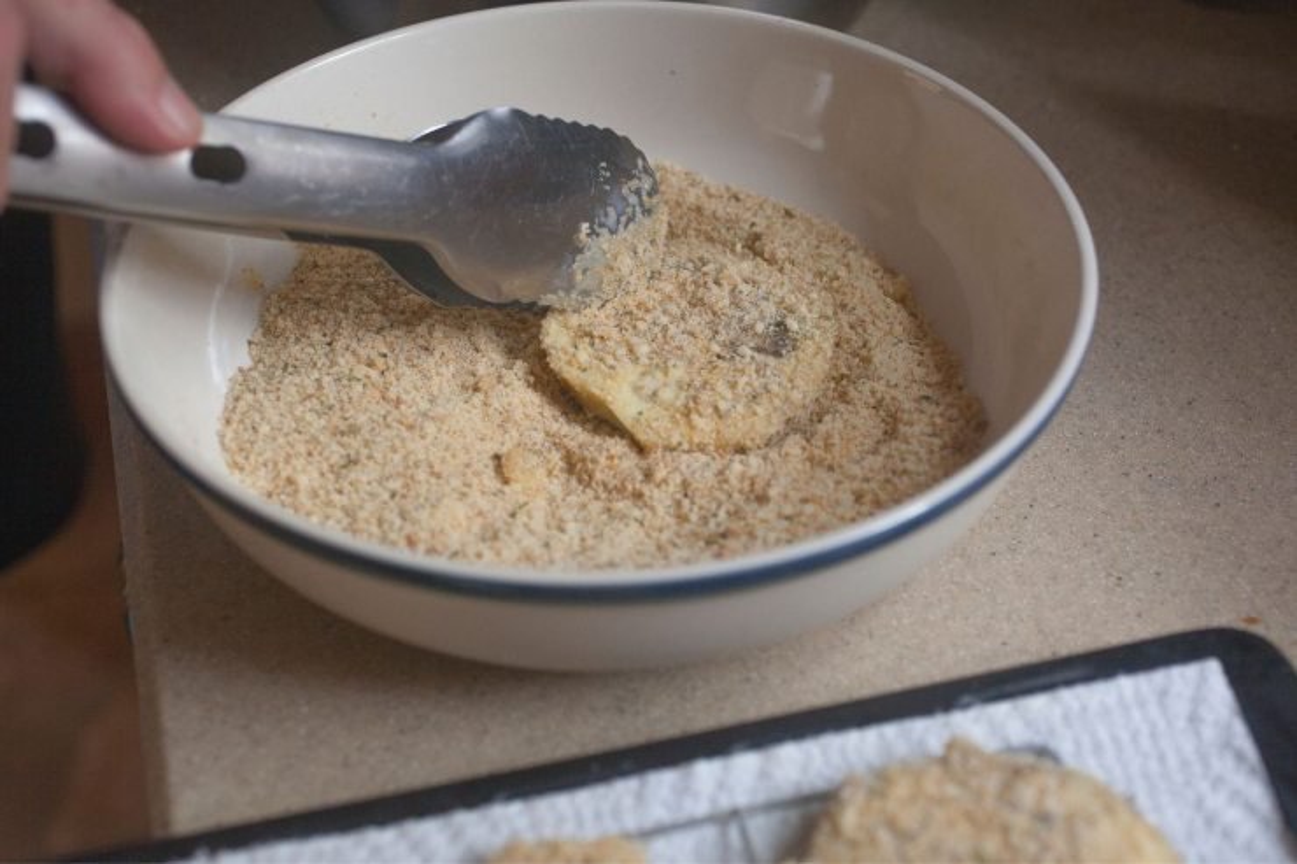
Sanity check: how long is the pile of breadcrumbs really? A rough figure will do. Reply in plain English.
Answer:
It's about 7 in long.
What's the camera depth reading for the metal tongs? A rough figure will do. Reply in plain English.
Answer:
17 in or so.
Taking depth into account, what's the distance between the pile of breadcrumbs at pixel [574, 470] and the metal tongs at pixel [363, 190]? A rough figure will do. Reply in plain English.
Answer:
Approximately 3 in.
